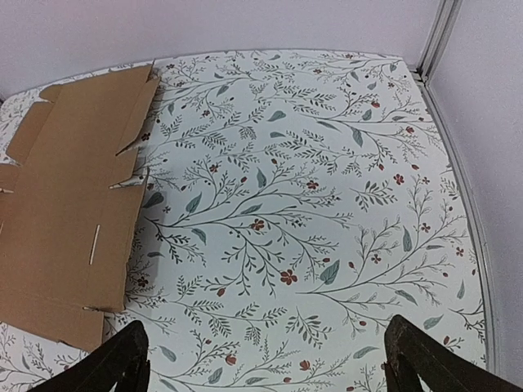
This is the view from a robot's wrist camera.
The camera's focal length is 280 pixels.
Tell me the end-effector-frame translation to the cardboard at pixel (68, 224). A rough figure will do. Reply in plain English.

It's 12 inches to the left, 4 inches down and 10 inches forward.

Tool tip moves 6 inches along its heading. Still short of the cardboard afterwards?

yes

